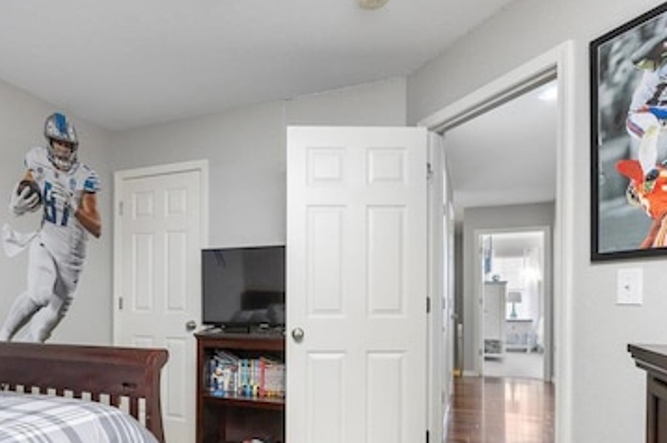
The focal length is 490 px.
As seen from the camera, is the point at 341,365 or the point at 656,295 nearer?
the point at 656,295

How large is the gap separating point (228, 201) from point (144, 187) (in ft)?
2.41

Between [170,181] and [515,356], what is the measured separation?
27.3 feet

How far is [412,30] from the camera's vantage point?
8.69ft

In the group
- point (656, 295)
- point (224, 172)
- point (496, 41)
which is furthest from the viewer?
point (224, 172)

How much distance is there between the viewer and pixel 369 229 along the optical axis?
275 centimetres

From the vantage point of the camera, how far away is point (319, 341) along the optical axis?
2.64 meters

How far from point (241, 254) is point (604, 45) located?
2116 millimetres

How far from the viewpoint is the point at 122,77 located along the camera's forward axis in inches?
116

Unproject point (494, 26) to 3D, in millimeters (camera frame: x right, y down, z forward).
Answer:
(713, -872, 2527)

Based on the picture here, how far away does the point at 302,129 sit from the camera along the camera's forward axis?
2773mm

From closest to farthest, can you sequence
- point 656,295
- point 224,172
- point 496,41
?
point 656,295 < point 496,41 < point 224,172

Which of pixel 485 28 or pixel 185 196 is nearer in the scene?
pixel 485 28

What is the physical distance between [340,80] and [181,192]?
1.37 m

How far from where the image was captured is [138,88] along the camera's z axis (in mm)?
3122

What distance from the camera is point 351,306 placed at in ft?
8.81

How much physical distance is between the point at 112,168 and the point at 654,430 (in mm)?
3767

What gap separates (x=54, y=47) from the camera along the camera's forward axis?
2.57m

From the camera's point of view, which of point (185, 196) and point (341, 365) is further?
point (185, 196)

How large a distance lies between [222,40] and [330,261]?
4.22ft

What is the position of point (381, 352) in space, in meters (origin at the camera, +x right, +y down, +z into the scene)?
(0.25, 0.73, 2.67)

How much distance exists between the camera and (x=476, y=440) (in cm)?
379

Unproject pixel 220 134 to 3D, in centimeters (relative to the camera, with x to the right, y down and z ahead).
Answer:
(-84, -61, 356)
